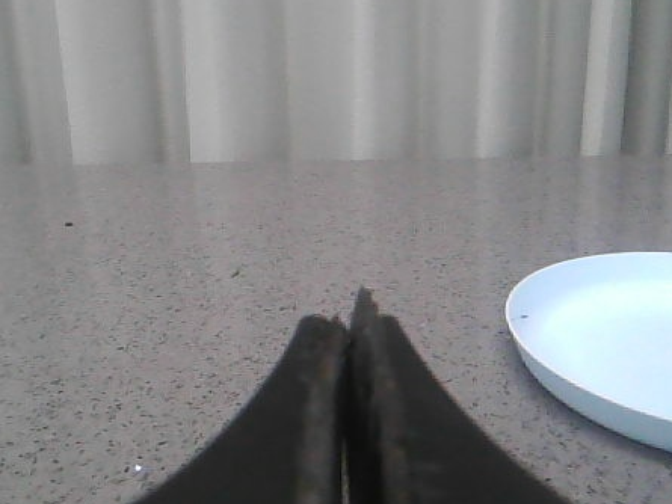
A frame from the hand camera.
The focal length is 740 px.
[INFO] nearest pick (point (x=207, y=486), point (x=642, y=371)): Point (x=207, y=486)
[INFO] camera-nearest of point (x=570, y=126) and point (x=576, y=355): Point (x=576, y=355)
[INFO] camera depth of point (x=242, y=175): 72.0 cm
[INFO] depth of point (x=234, y=145): 76.4 cm
[INFO] Distance (point (x=234, y=145), point (x=242, y=175)): 5.9 cm
